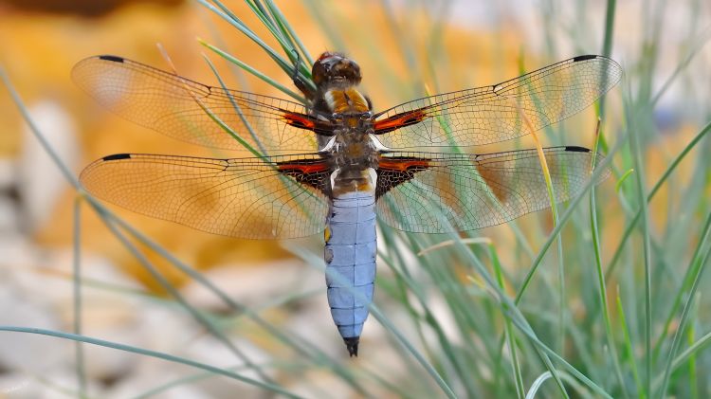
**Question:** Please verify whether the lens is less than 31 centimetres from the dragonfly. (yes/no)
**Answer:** yes

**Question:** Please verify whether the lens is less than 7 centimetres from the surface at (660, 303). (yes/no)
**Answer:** no

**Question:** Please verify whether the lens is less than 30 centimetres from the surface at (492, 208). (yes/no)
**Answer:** yes

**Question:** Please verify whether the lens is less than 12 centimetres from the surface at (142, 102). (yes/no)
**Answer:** no

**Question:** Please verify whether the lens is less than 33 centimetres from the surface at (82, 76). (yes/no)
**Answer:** yes

